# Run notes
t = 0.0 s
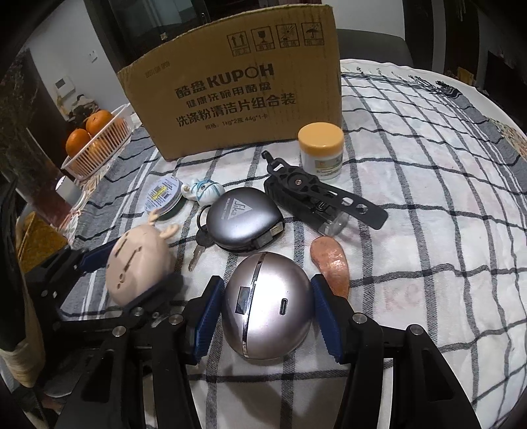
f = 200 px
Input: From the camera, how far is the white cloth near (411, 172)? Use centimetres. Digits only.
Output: 16.1
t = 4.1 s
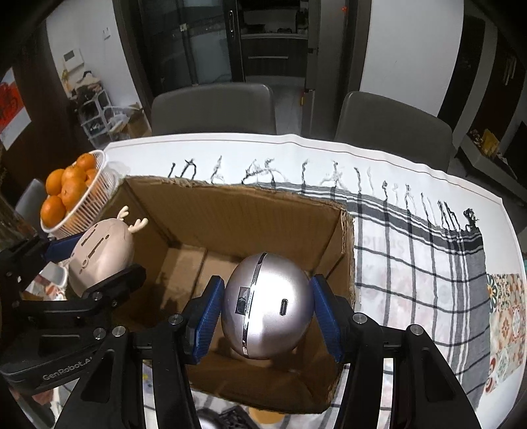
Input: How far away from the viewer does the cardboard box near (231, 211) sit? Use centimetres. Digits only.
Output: 18.6
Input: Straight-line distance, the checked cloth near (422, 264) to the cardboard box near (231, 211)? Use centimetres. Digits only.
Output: 31.7
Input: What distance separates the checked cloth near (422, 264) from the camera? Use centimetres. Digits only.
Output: 26.6
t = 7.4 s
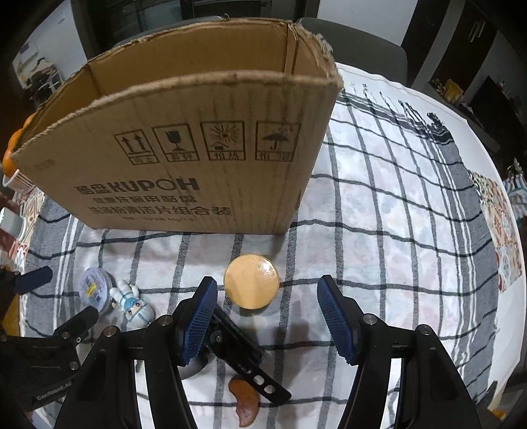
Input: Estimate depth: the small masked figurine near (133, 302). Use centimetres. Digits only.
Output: 14.1
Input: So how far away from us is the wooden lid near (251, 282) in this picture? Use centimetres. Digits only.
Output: 13.9
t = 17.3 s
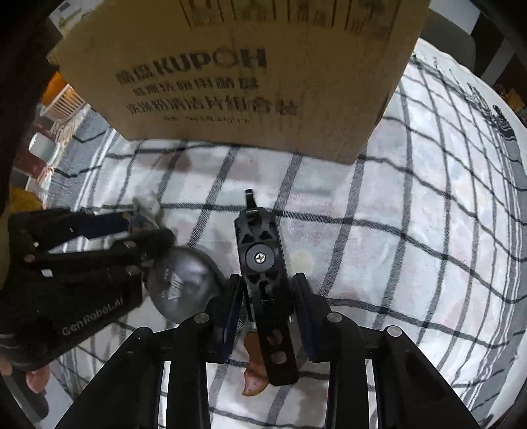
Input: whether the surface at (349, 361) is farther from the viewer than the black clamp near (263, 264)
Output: no
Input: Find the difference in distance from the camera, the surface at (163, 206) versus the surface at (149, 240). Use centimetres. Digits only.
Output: 4.1
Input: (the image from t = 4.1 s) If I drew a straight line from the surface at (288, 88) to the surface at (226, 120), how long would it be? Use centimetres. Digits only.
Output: 247.8
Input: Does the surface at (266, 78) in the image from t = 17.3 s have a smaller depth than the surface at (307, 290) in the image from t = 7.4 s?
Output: yes
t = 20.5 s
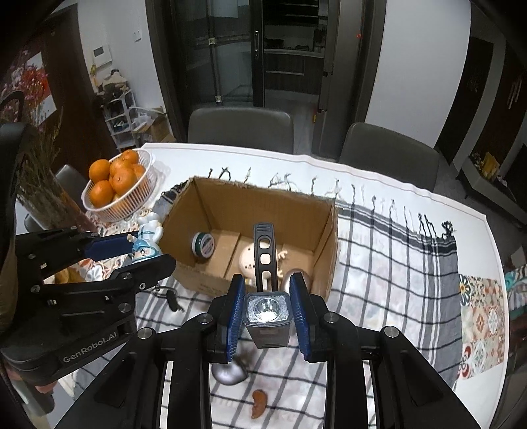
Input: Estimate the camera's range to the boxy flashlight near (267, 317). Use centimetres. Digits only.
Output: 10.2
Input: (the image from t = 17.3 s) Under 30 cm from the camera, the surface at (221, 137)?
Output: yes
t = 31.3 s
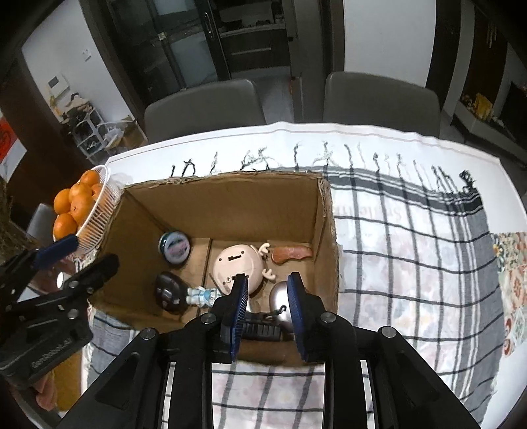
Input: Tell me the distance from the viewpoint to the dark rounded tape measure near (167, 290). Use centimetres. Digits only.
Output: 24.3
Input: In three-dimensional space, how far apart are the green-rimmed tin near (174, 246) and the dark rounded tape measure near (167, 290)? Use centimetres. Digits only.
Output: 6.5
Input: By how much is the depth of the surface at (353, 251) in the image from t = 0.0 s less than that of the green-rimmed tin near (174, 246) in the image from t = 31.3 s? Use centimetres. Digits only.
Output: 14.0
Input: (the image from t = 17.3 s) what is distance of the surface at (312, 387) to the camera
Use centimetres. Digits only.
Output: 11.6
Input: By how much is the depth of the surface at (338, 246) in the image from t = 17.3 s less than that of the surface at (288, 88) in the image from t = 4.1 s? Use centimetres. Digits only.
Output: 214.9
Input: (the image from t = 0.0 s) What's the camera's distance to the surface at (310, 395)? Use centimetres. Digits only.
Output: 9.1
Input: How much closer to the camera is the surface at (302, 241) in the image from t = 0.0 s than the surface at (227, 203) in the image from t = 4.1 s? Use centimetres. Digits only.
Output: 2.5
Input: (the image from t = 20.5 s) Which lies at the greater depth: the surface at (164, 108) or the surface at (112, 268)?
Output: surface at (164, 108)
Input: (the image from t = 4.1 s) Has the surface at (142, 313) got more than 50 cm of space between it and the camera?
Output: no
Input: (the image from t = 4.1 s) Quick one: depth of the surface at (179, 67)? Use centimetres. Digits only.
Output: 102.0
